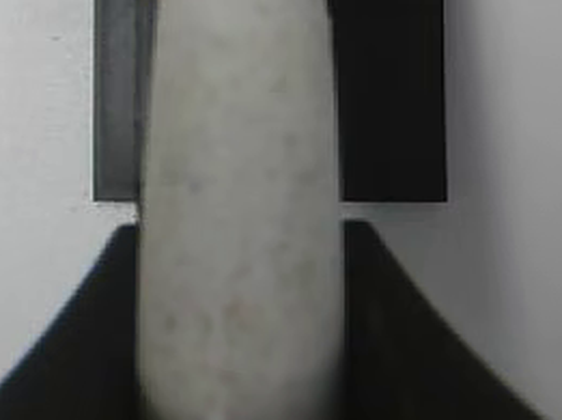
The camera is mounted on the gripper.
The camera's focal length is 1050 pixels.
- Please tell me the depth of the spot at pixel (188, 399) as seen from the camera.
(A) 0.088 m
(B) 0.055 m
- A
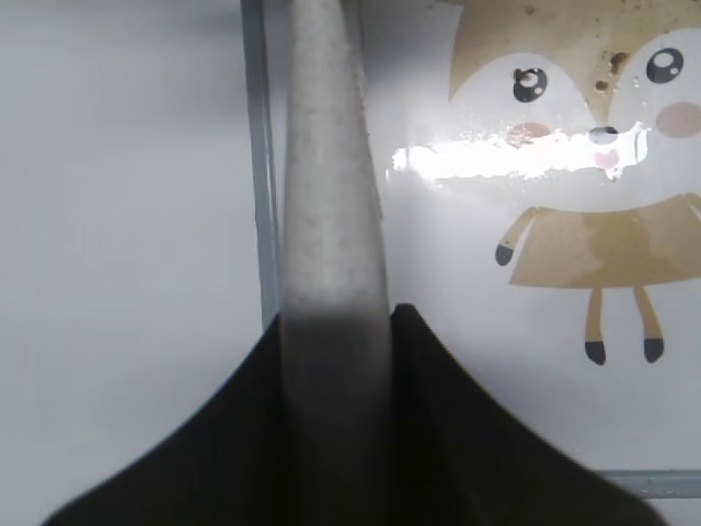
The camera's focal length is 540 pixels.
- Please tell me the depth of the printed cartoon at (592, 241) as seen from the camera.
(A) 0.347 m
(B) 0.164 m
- B
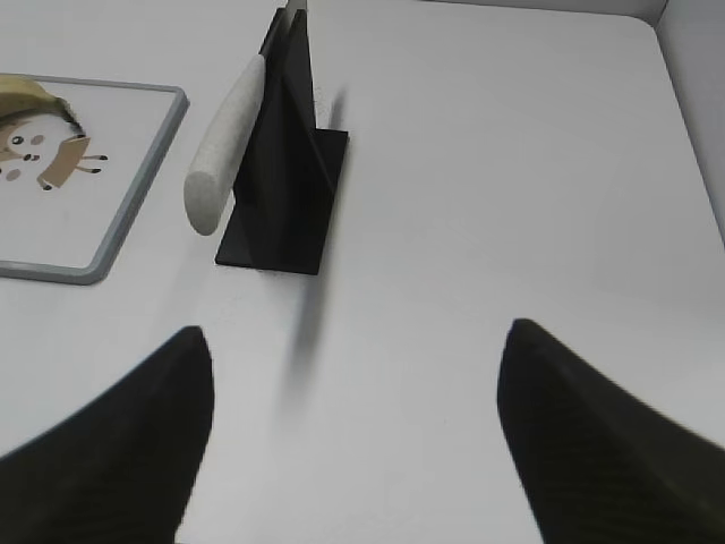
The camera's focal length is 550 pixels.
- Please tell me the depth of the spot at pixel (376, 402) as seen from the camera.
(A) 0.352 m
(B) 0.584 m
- A
